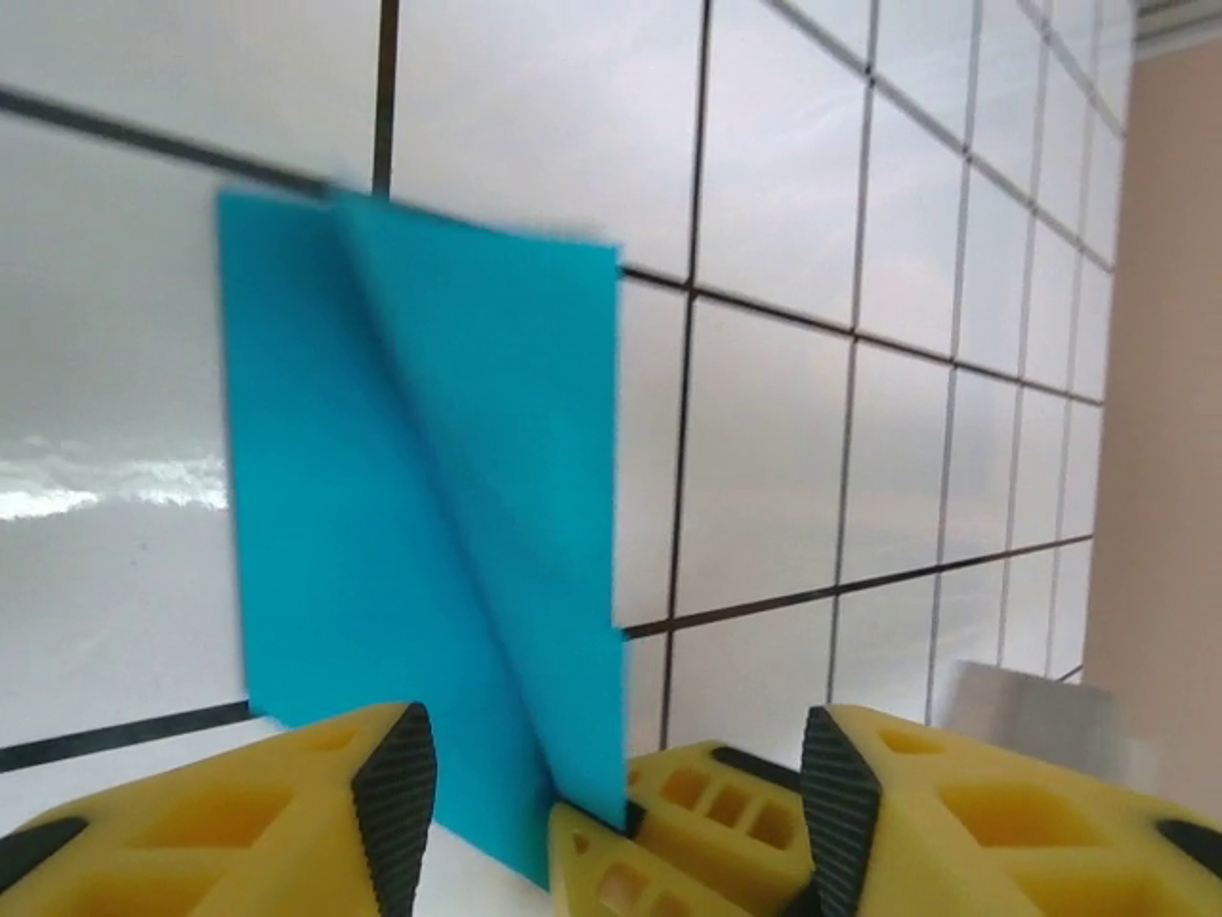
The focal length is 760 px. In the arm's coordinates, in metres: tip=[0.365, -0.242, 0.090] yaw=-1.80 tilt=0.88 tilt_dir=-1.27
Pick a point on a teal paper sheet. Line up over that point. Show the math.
Teal paper sheet: pixel (422, 358)
Going straight down, the gripper lands at: (322, 616)
Gap right in the image: about 0.020 m
Gap up in the image: about 0.052 m
Image right, in the arm's axes = (cos(yaw), sin(yaw)) = (cos(-1.80), sin(-1.80)) = (-0.227, -0.974)
Image up, in the arm's axes = (-sin(yaw), cos(yaw)) = (0.974, -0.227)
Move = gap right * image right + gap up * image up = 0.020 * (-0.227, -0.974) + 0.052 * (0.974, -0.227) = (0.046, -0.031) m
Goal = tip + move = (0.365, -0.242) + (0.046, -0.031) = (0.411, -0.273) m
Length of the move = sqrt(0.046^2 + (-0.031)^2) = 0.055 m
Lined up before the move (within 0.02 m)? 0.055 >= 0.02, so no
